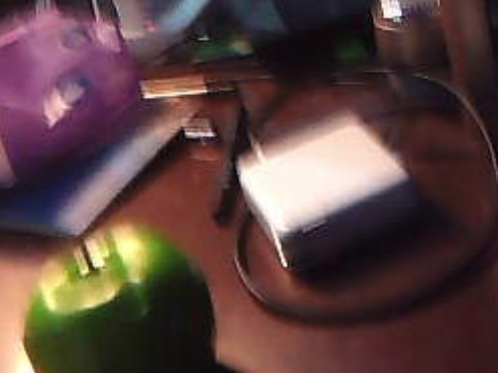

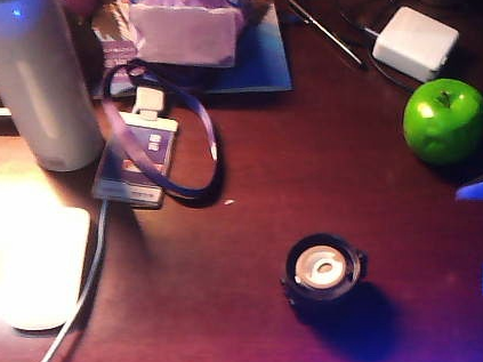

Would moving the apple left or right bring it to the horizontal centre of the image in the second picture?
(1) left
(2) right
(1) left
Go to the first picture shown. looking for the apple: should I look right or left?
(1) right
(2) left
(2) left
